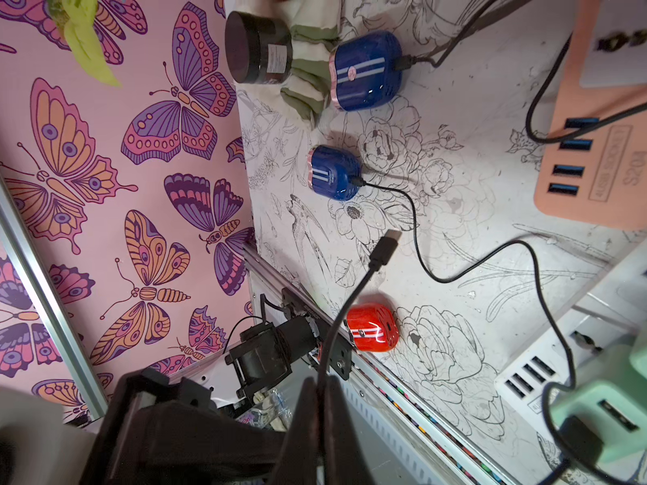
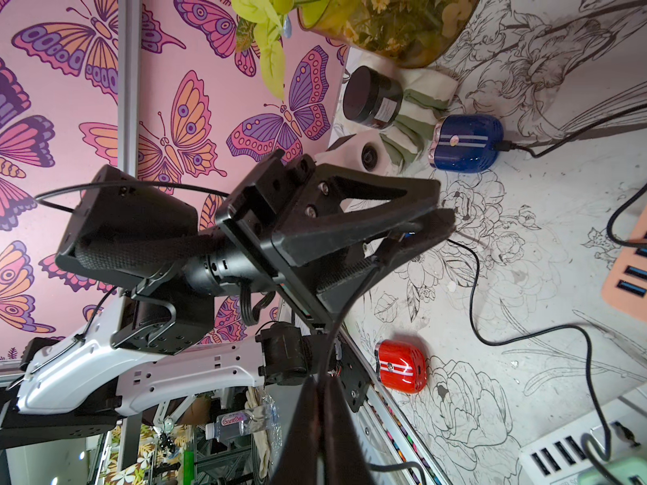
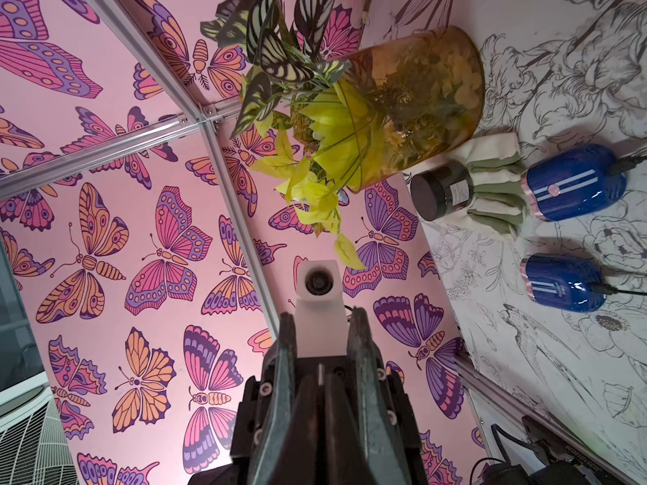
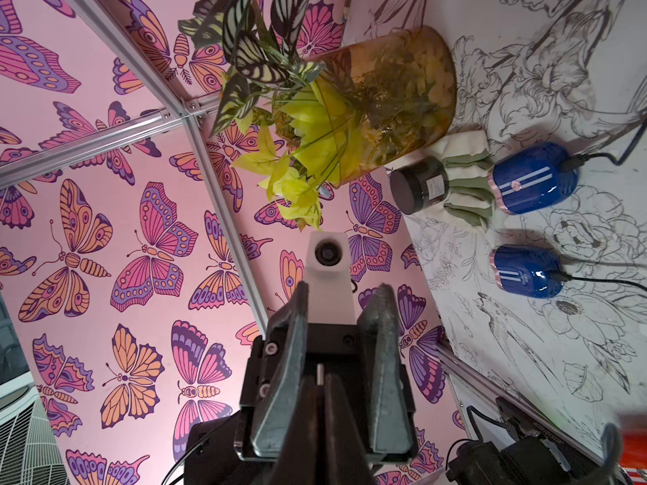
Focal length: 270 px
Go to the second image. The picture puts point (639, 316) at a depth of 6.7 in.
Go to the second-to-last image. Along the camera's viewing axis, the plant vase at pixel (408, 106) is 12.3 in out.
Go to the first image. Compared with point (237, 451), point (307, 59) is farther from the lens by 8.2 in.
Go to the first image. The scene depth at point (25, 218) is 18.1 in.
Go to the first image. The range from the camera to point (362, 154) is 11.8 in.
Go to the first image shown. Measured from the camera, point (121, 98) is 19.1 in away.
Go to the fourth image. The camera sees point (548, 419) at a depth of 15.7 in.
